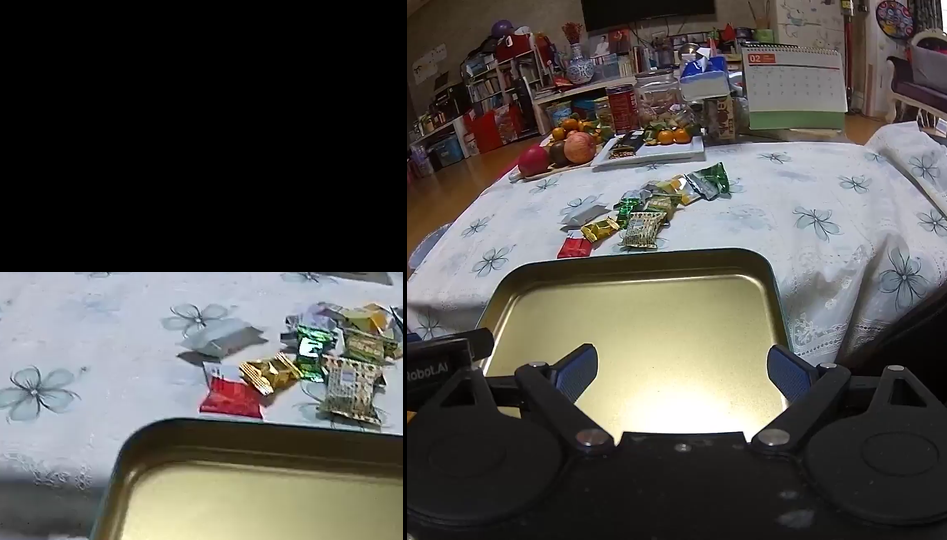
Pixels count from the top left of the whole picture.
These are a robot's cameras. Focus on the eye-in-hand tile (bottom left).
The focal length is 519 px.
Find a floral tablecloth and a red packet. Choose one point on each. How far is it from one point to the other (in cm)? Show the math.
Floral tablecloth: at (1, 395), depth ≈ 41.3 cm
Red packet: at (233, 401), depth ≈ 39.9 cm
Difference across the image ≈ 19.6 cm
Depth difference = 41.3 - 39.9 = 1.4 cm
Total distance = √(difference across the image² + depth difference²) = √(19.6² + 1.4²) = 19.6 cm
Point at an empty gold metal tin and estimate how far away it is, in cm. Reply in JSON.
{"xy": [347, 534], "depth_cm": 31.1}
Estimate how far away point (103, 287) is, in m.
0.56
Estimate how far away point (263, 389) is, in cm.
40.8
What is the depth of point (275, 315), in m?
0.53
